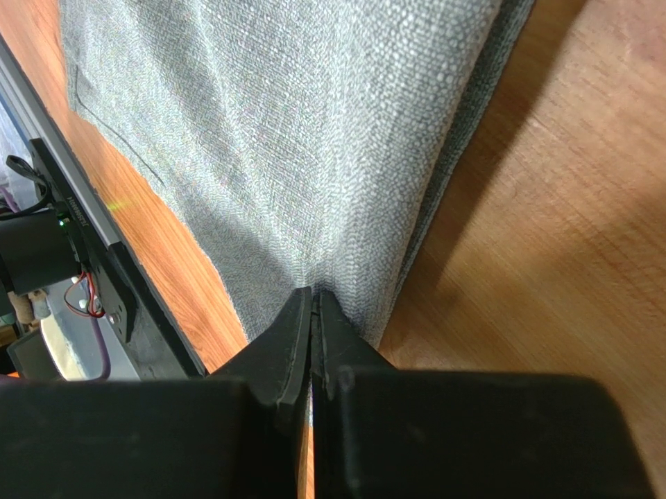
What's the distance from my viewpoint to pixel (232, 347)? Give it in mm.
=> Depth: 233 mm.
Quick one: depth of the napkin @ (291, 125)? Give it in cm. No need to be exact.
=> It's about 13 cm away.
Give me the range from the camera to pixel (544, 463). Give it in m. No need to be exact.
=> Approximately 0.03 m.
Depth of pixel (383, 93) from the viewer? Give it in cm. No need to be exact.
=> Looks like 10 cm.
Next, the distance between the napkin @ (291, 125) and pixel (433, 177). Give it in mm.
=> That's roughly 48 mm.
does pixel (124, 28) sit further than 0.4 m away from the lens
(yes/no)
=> No.
